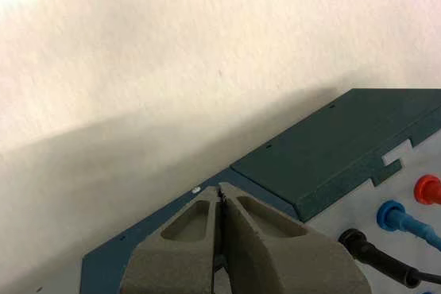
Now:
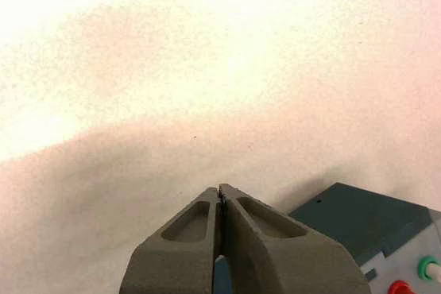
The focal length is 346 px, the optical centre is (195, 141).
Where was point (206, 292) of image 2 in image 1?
on the gripper
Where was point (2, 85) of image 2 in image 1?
out of view
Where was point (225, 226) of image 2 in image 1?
on the gripper
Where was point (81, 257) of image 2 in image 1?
[89, 194]
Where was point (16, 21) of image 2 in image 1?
out of view
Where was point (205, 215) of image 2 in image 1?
on the gripper
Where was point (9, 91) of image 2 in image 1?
[3, 0]
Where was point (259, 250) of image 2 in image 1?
on the gripper
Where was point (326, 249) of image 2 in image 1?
on the gripper
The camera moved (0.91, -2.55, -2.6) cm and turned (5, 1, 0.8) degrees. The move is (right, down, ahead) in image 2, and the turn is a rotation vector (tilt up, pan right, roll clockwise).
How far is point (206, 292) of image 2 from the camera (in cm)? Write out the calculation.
Same point in image 1: it moves with the camera, so can't triangulate
Depth by eye: about 6.9 cm
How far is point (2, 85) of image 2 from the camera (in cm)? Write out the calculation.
Same point in image 1: out of view, so can't triangulate
Depth by eye: about 20.1 cm
